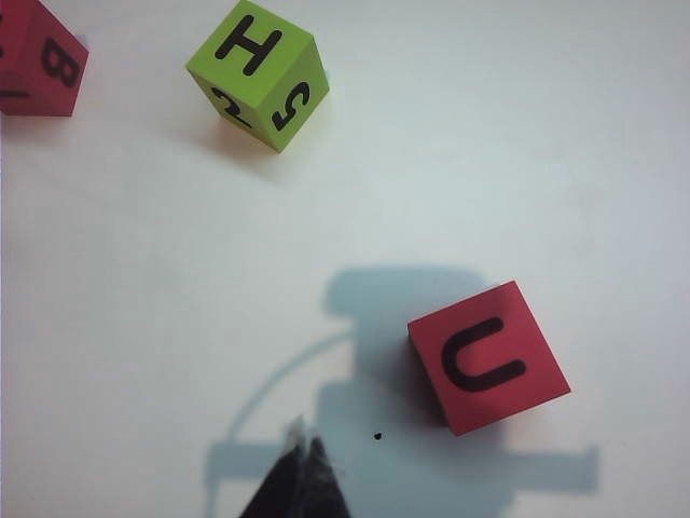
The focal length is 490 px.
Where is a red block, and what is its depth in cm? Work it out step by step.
Pixel: (492, 367)
Opposite edges: (464, 300), (511, 413)
Size in the image = sqrt((511 - 464)^2 + (413 - 300)^2) = 122 px
Physical size ≈ 4.9 cm
Distance = focal length * physical size / size in the image = 490 * 4.9 / 122 = 19.7 cm
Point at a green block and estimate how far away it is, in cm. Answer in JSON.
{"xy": [257, 69], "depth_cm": 25.6}
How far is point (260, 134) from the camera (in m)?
0.287
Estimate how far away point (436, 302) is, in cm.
26.1
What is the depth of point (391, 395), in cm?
25.2
